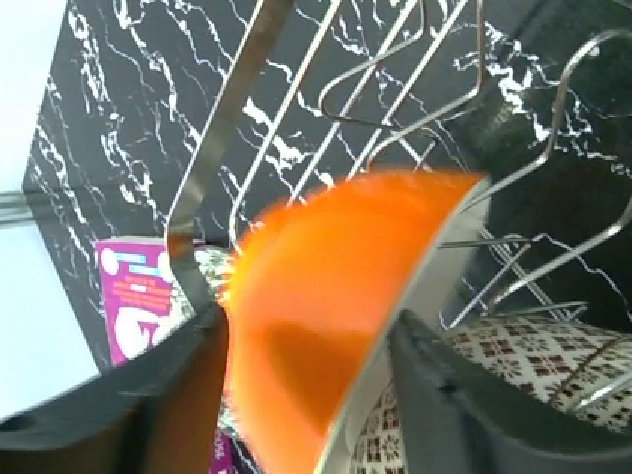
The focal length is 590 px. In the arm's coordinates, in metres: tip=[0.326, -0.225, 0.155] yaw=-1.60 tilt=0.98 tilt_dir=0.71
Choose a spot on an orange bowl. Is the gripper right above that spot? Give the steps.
Orange bowl: at (322, 274)
Where the gripper would land: (309, 314)
Error right in the picture ≈ 0.006 m
Error up in the picture ≈ 0.011 m
Picture right, in the arm's axes = (cos(yaw), sin(yaw)) = (cos(-1.60), sin(-1.60)) = (-0.029, -1.000)
Picture up, in the arm's axes = (-sin(yaw), cos(yaw)) = (1.000, -0.029)
Move = error right × picture right + error up × picture up = 0.006 × (-0.029, -1.000) + 0.011 × (1.000, -0.029) = (0.011, -0.006) m
Target = tip + move = (0.326, -0.225) + (0.011, -0.006) = (0.337, -0.231) m
Length of the move = √(0.011² + (-0.006)²) = 0.013 m
Lined up (within 0.02 m)? 0.013 < 0.02, so yes
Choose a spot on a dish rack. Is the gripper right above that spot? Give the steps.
Dish rack: at (416, 139)
Where the gripper would land: (309, 314)
Error right in the picture ≈ -0.074 m, after correcting for the viewing angle (in raw pixels, the point is right of the landing spot)
Error up in the picture ≈ 0.039 m
Picture right, in the arm's axes = (cos(yaw), sin(yaw)) = (cos(-1.60), sin(-1.60)) = (-0.029, -1.000)
Picture up, in the arm's axes = (-sin(yaw), cos(yaw)) = (1.000, -0.029)
Move = error right × picture right + error up × picture up = -0.074 × (-0.029, -1.000) + 0.039 × (1.000, -0.029) = (0.041, 0.073) m
Target = tip + move = (0.326, -0.225) + (0.041, 0.073) = (0.367, -0.152) m
Length of the move = √(0.041² + 0.073²) = 0.084 m
Lined up (within 0.02 m)? 0.084 ≥ 0.02, so no
